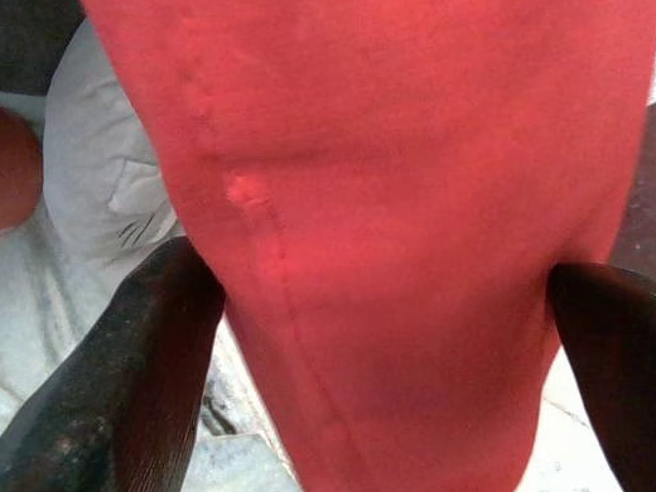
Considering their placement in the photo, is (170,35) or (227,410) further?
(227,410)

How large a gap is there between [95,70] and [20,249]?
15.53 inches

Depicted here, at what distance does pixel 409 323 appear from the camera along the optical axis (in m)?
0.076

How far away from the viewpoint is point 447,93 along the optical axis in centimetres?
6.3

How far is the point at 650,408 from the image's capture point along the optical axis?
6.8 centimetres

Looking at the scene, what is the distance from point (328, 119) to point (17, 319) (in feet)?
2.680

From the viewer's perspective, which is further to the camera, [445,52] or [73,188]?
[73,188]

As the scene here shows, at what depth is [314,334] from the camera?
0.073 metres

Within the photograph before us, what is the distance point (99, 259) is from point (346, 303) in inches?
22.55

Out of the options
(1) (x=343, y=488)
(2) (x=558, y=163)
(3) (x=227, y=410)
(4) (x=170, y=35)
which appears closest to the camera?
(4) (x=170, y=35)

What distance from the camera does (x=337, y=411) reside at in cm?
8.6

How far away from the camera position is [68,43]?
0.470 meters

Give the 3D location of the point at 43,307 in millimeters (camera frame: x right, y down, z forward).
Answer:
(-397, 86, 730)

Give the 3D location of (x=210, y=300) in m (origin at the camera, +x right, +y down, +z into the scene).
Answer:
(-0.018, 0.008, 0.078)

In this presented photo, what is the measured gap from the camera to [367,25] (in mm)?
57

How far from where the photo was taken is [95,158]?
1.552ft

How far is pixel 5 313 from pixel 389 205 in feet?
2.712

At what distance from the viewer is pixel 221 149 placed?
2.74 inches

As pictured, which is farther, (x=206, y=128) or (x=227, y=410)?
(x=227, y=410)

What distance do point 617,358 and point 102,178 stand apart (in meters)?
0.486

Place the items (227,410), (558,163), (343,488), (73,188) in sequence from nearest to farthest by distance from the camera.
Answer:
(558,163) < (343,488) < (73,188) < (227,410)

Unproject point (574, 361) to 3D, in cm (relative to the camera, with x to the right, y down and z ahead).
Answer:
(4.1, 1.9, 8.4)
